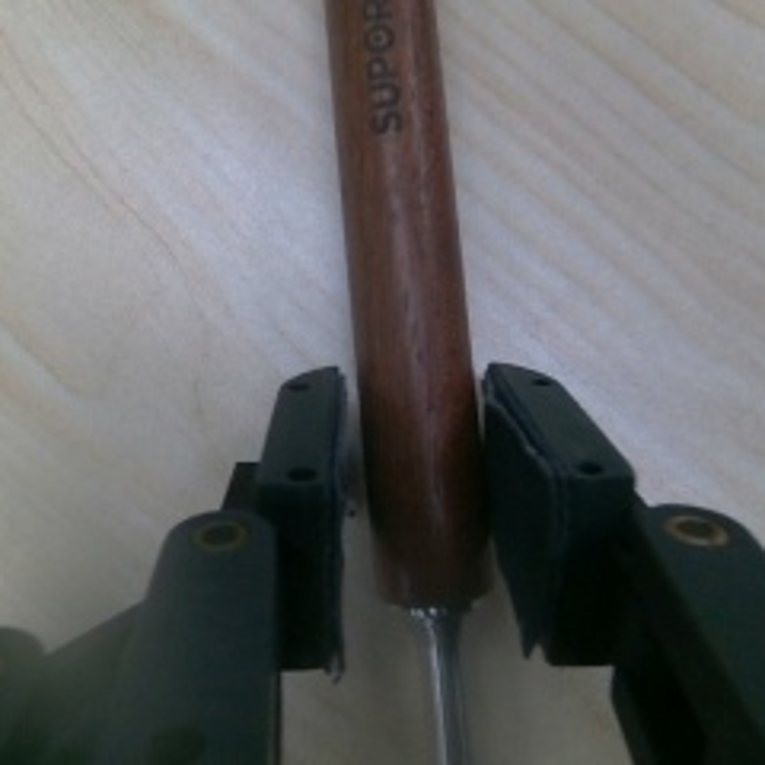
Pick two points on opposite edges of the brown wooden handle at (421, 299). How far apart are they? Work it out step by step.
Real size ≈ 1.4 cm
Edge pixels: (351, 306), (462, 296)
Size in the image = √((462 - 351)² + (306 - 296)²) = 111 px
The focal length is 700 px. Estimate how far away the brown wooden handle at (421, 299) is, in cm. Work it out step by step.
Distance from the camera = focal length · real size / size in the image = 700 · 1.4 / 111 = 8.8 cm
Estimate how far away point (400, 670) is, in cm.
10.8
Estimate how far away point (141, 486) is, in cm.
11.2
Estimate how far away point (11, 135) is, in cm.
12.0
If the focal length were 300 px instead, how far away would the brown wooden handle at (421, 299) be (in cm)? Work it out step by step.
Distance from the camera = focal length · real size / size in the image = 300 · 1.4 / 111 = 3.8 cm
